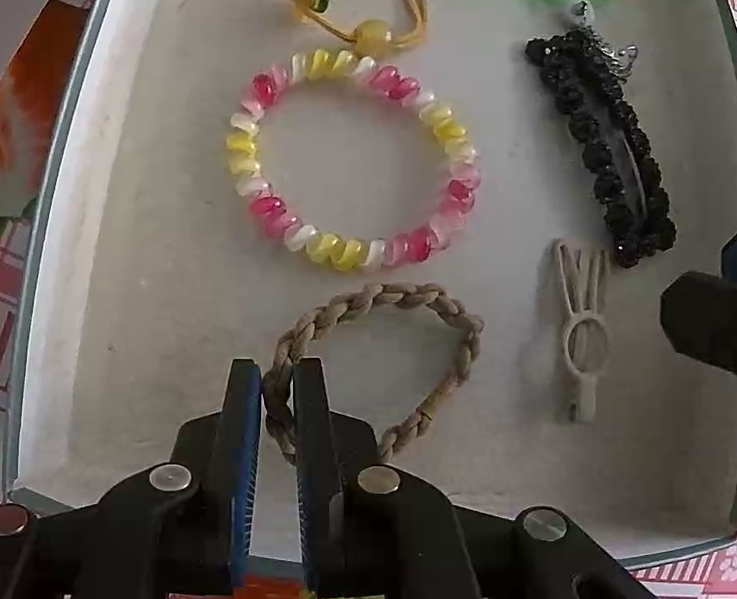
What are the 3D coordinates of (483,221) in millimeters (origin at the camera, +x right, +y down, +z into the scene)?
(35, -23, 156)

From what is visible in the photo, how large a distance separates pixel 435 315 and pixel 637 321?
0.070 m

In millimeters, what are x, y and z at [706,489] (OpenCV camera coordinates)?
(115, 66, 144)

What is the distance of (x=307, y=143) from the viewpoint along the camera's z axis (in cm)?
15.0

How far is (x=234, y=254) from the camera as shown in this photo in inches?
5.82

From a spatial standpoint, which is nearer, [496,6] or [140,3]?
[140,3]

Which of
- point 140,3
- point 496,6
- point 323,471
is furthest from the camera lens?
point 496,6

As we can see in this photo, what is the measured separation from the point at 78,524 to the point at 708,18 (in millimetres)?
242

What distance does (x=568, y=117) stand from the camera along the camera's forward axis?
0.529ft

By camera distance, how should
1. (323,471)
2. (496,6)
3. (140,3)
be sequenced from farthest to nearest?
(496,6) > (140,3) > (323,471)

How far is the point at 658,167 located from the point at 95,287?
18.5 centimetres

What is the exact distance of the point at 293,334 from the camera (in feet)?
0.435

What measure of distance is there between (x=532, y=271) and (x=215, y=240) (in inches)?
3.72

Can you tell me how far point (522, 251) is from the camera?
0.513ft

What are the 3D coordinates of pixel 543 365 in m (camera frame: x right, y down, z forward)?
(0.053, 0.021, 0.155)

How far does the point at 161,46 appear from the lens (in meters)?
0.151

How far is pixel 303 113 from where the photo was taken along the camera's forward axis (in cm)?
15.1

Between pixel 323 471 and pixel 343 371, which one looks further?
pixel 343 371

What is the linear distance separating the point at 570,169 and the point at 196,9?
0.135m

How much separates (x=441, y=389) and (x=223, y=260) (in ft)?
0.235

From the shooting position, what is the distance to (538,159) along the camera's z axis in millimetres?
159

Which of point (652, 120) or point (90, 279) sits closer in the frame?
point (90, 279)

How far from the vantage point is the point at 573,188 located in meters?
0.160
